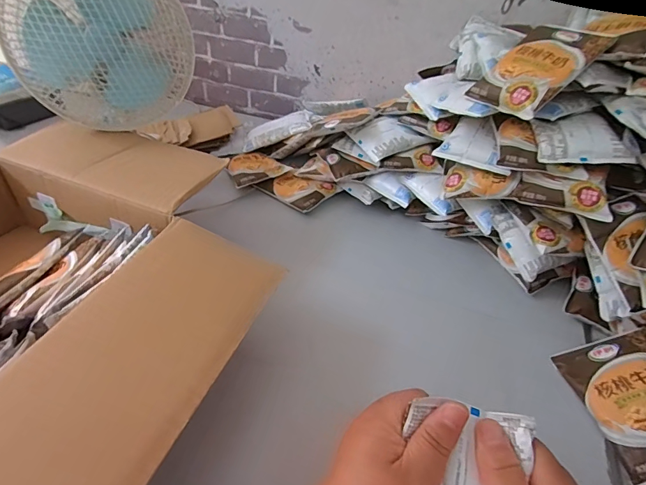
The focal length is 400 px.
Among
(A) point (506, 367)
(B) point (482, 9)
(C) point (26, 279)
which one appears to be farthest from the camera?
(B) point (482, 9)

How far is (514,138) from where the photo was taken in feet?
1.533

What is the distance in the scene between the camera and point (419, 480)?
0.796 ft

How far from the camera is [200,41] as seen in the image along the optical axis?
846 millimetres

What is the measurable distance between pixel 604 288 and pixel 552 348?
99mm

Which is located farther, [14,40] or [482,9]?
[482,9]

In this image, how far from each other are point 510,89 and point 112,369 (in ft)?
1.592

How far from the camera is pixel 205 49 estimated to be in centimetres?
85.7

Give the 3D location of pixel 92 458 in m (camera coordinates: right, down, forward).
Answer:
(-0.149, 0.140, 0.256)

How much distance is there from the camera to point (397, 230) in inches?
24.35

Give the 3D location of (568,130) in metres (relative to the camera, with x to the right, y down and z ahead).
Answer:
(0.280, -0.128, 0.452)

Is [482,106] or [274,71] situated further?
[274,71]

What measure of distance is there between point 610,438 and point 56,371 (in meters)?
0.482

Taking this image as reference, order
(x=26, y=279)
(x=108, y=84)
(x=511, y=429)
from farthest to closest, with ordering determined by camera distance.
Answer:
(x=108, y=84) → (x=26, y=279) → (x=511, y=429)

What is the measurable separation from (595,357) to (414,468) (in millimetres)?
296

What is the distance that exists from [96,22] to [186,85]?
127 mm

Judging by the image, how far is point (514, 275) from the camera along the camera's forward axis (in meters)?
0.541

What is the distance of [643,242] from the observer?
0.412m

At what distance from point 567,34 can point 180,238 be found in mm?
492

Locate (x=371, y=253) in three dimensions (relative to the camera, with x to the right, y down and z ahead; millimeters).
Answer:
(72, 16, 591)

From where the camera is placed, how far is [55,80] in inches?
18.60

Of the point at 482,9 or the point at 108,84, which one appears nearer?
the point at 108,84

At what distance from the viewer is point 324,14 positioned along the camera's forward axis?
2.431 ft
